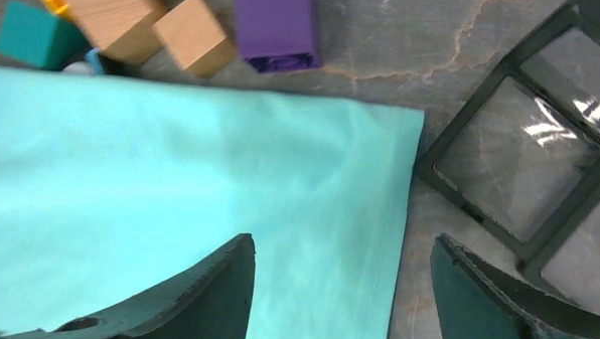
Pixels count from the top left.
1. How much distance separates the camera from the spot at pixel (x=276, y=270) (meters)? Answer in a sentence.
Looking through the camera, the spot at pixel (x=276, y=270) is about 0.220 meters away.
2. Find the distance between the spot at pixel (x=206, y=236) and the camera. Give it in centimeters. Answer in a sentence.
From the lens, the spot at pixel (x=206, y=236) is about 22.6 centimeters away.
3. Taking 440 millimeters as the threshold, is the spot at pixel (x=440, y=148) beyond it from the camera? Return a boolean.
false
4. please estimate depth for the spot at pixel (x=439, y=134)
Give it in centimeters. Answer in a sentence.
The spot at pixel (x=439, y=134) lies at roughly 20.6 centimeters from the camera.
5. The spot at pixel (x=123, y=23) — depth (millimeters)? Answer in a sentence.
The depth of the spot at pixel (x=123, y=23) is 204 millimeters.
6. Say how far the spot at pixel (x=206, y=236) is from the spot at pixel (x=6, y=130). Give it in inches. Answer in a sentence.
Measured in 3D, the distance from the spot at pixel (x=206, y=236) to the spot at pixel (x=6, y=130) is 4.2 inches.
